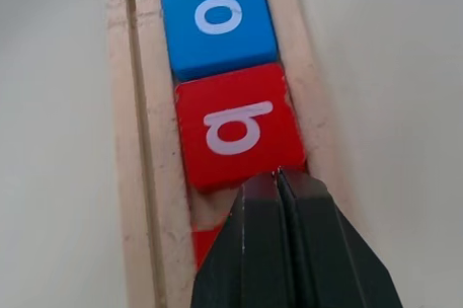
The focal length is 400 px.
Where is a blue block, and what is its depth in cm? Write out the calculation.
Position in the image: (216, 16)
Edge pixels: (166, 35), (268, 13)
Apparent span = √((268 - 166)² + (35 - 13)²) = 104 px
Actual span ≈ 3.2 cm
Depth = focal length × actual span / apparent span = 400 × 3.2 / 104 = 12.3 cm
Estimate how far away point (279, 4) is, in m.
0.127
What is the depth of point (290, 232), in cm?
7.0
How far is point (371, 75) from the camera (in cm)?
11.7
